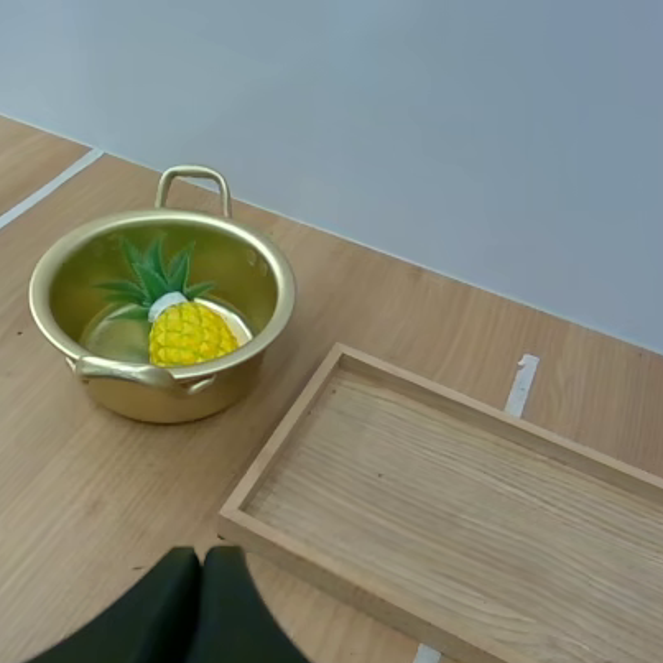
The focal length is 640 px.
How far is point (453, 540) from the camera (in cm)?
36.9
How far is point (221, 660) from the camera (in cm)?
7.3
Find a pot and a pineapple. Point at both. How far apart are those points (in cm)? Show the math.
Pot: at (252, 296), depth ≈ 45.7 cm
Pineapple: at (191, 333), depth ≈ 39.3 cm
Gap in the image plane ≈ 4.8 cm
Depth gap = 45.7 - 39.3 = 6.4 cm
Straight-line distance = √(gap in the image plane² + depth gap²) = √(4.8² + 6.4²) = 8.0 cm
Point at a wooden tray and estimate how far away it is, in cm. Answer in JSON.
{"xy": [542, 560], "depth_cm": 36.6}
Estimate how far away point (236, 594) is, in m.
0.10
